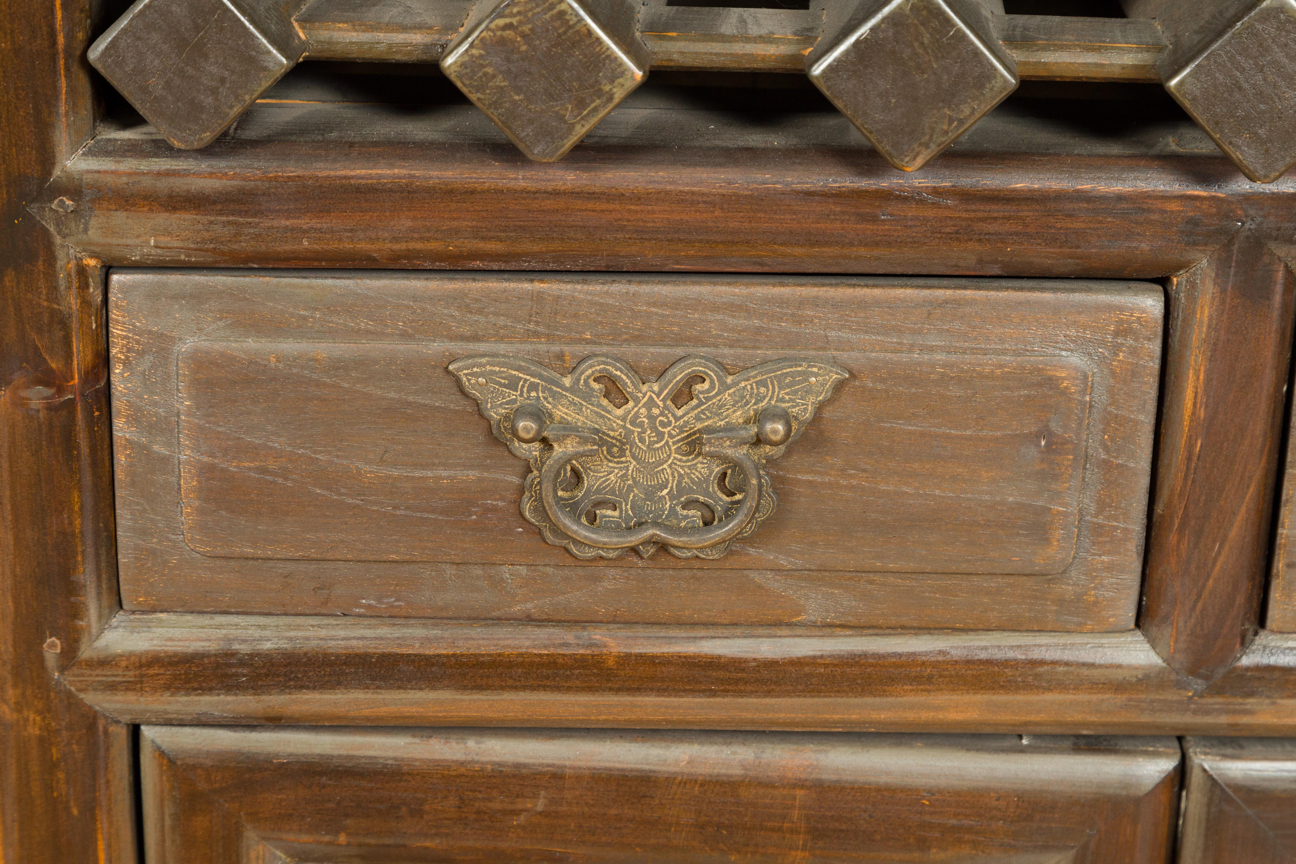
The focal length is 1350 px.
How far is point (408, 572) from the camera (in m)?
0.393
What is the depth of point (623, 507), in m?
0.385
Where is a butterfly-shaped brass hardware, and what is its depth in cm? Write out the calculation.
Location: (648, 446)
Opposite edges: (493, 430), (796, 438)
Apparent size = sqrt((796 - 493)^2 + (438 - 430)^2) = 303 px
Actual size ≈ 8.5 cm
Distance = focal length * actual size / apparent size = 1350 * 8.5 / 303 = 37.9 cm
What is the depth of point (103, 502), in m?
0.388
